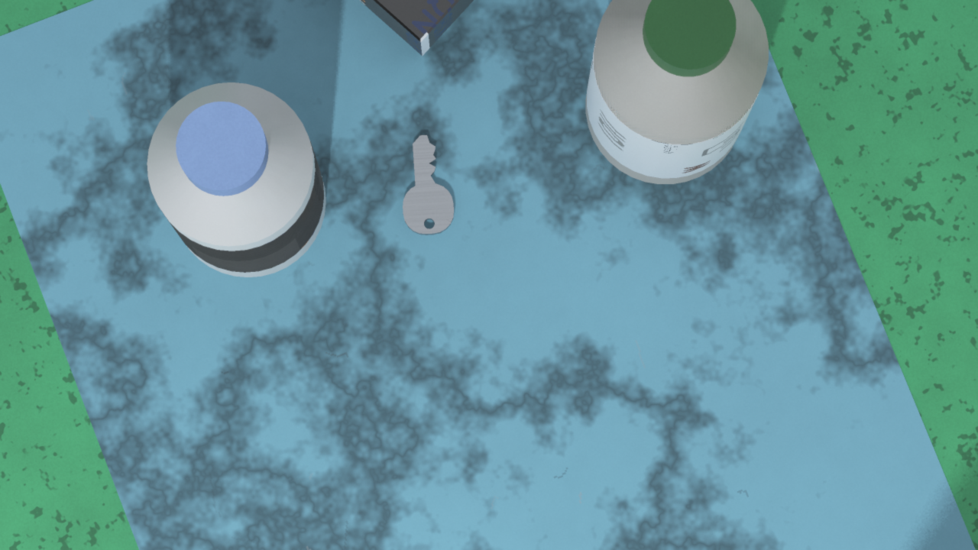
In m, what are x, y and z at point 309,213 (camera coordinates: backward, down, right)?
(-1.101, -0.022, -0.064)

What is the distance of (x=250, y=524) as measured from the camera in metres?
1.14

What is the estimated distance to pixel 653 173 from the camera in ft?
3.72

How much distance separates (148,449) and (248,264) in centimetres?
8.3

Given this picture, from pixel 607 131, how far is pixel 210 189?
157 millimetres

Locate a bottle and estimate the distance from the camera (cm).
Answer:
[238,179], 103.4 cm

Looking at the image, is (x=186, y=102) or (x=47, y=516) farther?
(x=47, y=516)

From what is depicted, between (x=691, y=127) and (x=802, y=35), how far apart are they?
13.1 centimetres

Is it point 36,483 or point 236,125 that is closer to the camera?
point 236,125

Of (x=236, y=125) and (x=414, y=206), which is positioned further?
(x=414, y=206)

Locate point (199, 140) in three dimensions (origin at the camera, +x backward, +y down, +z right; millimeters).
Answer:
(-1035, -45, -96)

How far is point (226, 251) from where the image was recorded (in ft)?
3.55

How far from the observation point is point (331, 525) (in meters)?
1.14

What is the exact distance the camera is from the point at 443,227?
3.782 feet

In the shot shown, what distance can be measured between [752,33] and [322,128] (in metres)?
0.19

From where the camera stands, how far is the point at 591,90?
110.4 centimetres

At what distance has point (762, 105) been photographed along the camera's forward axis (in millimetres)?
1162

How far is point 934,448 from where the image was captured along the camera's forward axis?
1.15 meters
